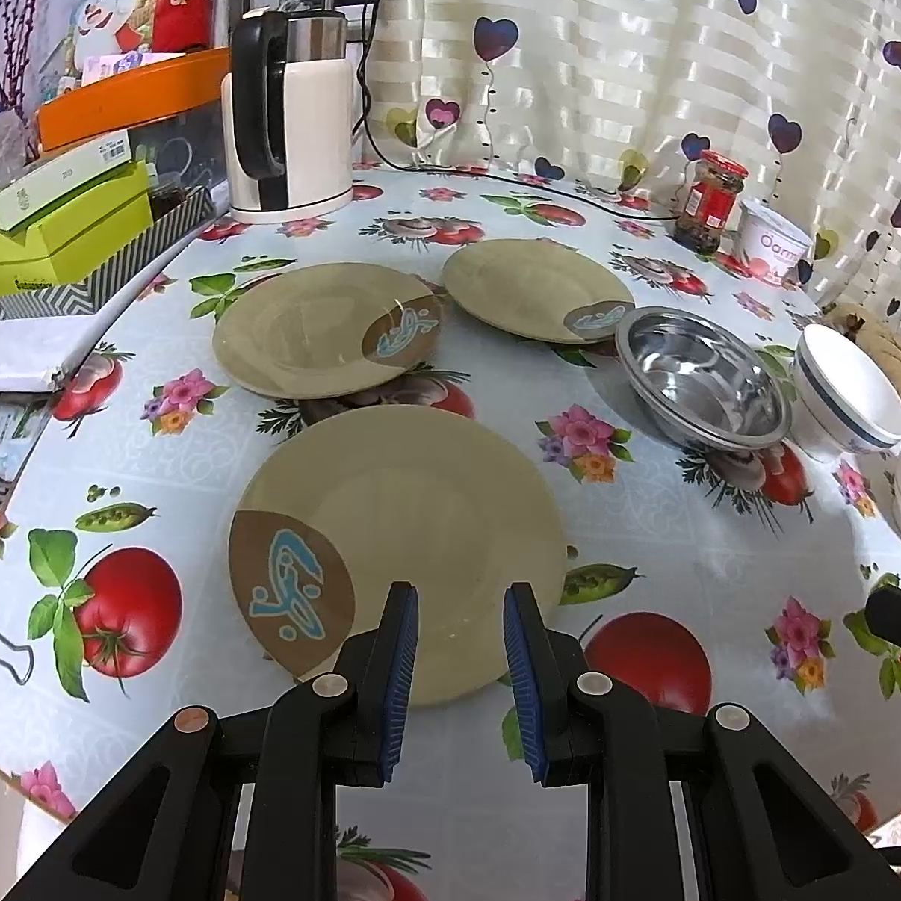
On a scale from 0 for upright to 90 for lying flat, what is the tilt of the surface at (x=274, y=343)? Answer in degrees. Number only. 79
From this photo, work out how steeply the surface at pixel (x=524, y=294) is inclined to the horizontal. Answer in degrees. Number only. 4
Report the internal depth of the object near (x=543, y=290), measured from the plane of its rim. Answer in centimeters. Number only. 1.2
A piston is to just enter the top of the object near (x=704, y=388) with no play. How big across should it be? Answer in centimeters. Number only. 11.6
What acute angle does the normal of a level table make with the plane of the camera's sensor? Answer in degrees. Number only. 50
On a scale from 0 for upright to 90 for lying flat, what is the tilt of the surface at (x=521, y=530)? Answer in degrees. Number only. 74
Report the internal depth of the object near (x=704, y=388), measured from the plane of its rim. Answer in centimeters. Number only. 3.8
